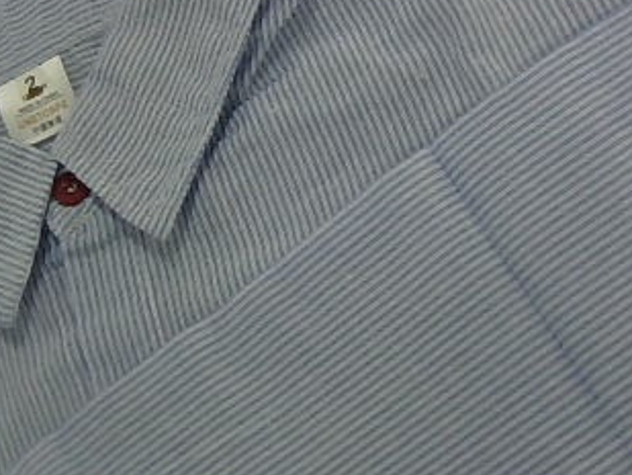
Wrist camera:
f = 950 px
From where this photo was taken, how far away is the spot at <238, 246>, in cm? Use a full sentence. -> From the viewpoint of this photo, the spot at <238, 246> is 28.1 cm away.
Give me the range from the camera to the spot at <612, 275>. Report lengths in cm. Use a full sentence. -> The z-distance from the camera to the spot at <612, 275> is 24.6 cm.
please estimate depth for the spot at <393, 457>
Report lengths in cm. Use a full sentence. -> Along the camera's viewing axis, the spot at <393, 457> is 25.3 cm out.
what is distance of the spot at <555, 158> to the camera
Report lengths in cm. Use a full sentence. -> The spot at <555, 158> is at a depth of 25.6 cm.
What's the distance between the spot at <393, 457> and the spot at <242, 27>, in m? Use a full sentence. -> Going straight from the spot at <393, 457> to the spot at <242, 27> covers 0.132 m.
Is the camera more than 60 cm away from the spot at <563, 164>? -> No.
